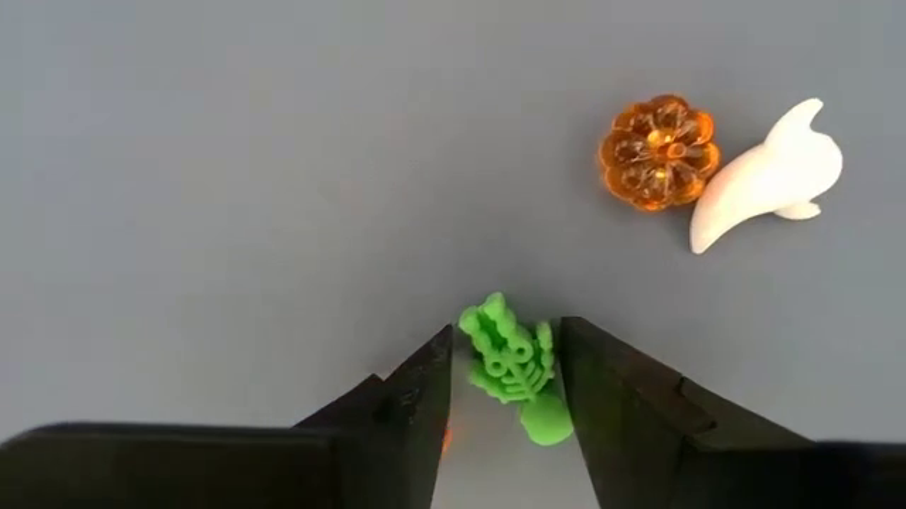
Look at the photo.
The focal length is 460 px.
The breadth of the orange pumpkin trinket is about two centimetres.
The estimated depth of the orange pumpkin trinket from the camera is nine centimetres.
